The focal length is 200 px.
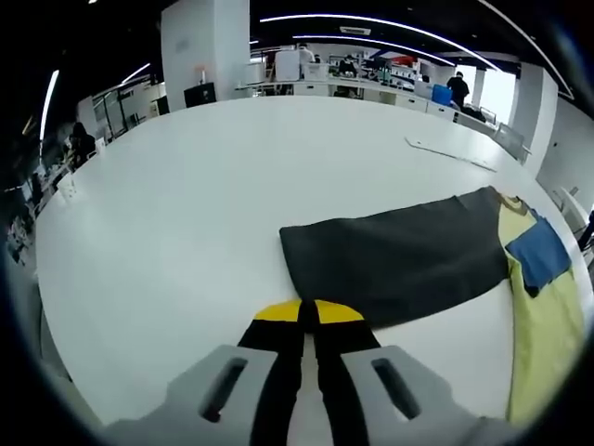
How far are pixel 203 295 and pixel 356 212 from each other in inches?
7.18

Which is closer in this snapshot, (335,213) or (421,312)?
(421,312)

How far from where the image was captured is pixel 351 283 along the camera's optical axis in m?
0.141

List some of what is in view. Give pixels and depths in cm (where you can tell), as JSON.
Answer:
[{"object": "table", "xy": [166, 232], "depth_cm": 20.1}, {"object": "blue sleeve", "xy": [538, 253]}, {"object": "strip", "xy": [451, 152], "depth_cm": 37.5}, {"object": "grey sleeve", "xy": [399, 256], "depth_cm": 15.6}]

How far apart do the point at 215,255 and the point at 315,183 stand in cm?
16.0

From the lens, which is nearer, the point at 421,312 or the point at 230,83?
the point at 421,312

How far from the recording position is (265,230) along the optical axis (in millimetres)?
205

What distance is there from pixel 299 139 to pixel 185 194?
0.249 meters

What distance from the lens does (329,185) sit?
0.862 ft

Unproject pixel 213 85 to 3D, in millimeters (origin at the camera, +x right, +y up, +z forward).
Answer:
(-1094, 1578, 1726)

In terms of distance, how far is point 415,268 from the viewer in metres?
0.147

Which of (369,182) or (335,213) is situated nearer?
(335,213)

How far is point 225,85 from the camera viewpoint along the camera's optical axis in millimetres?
1883

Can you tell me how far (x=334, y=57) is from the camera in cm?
419.1

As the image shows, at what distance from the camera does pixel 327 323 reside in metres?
0.086

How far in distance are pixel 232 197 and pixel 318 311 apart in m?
0.202

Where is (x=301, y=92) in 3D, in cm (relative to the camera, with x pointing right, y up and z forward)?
(-5.1, 143.0, 187.5)

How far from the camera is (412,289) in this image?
135 mm
